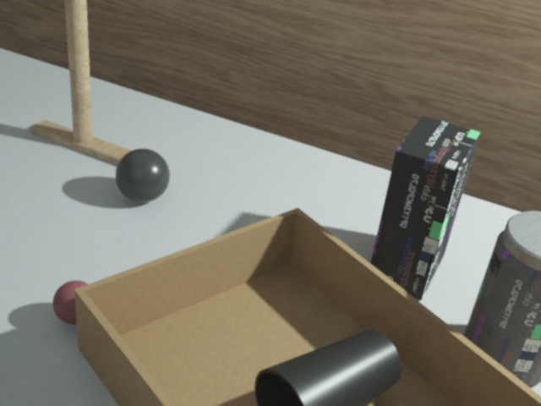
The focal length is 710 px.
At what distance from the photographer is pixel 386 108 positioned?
1192 mm

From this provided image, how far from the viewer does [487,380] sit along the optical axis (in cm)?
61.2

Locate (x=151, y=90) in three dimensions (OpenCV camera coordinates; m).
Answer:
(-0.233, -0.220, 1.392)

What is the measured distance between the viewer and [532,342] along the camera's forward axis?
2.127 feet

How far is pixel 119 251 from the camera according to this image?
799 mm

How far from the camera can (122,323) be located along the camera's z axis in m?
0.681

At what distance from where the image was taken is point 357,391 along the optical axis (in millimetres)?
586

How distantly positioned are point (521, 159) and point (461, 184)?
1.389 ft

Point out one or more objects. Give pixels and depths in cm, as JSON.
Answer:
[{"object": "cup", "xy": [333, 374], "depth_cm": 57.9}, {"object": "ball", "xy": [142, 175], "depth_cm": 84.0}, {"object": "box", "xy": [423, 202], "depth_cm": 72.1}]

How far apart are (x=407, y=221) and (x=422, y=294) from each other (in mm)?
91

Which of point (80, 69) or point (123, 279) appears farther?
point (80, 69)

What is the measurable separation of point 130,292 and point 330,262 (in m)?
0.210

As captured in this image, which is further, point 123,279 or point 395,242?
point 395,242

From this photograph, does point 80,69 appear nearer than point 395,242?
No

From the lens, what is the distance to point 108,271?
76.8cm

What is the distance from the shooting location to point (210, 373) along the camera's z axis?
65.9 cm

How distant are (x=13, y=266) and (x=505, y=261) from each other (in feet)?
1.645

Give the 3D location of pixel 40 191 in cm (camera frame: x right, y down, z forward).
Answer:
(-28.6, -1.4, 88.1)
